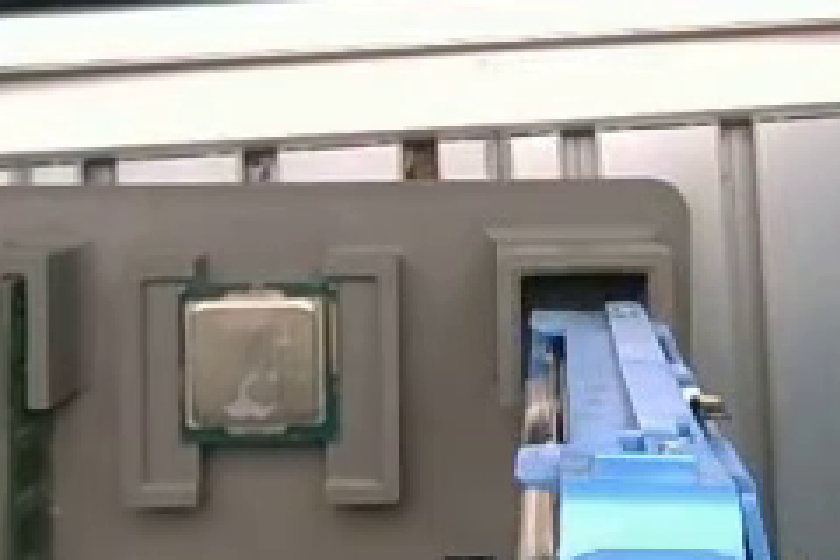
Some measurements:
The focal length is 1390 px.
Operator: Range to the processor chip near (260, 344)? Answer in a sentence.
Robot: Seen from the camera, the processor chip near (260, 344) lies at a depth of 323 mm.
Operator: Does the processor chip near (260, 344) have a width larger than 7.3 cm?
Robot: no
